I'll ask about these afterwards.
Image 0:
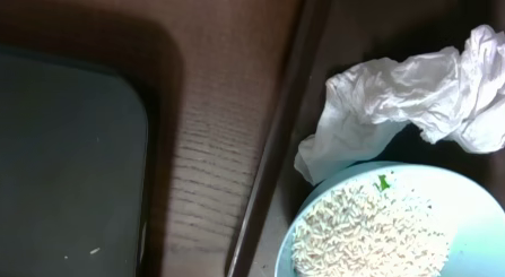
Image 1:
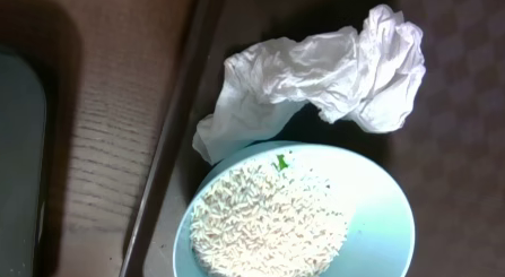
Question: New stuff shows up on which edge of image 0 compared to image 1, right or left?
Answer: left

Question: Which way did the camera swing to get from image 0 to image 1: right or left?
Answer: right

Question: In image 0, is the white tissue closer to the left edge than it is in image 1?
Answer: no

